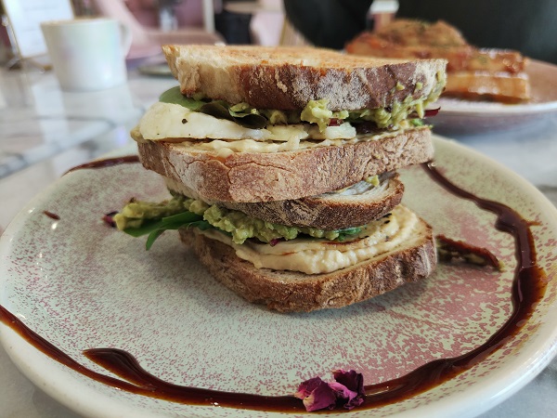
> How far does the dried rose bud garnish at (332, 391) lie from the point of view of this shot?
9.0 in
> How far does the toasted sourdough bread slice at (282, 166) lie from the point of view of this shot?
10.6 in
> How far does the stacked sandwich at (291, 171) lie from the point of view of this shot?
10.6 in
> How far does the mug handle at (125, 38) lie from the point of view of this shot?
24.9 in
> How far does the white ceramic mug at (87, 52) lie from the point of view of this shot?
22.7 in
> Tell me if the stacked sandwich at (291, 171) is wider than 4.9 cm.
Yep
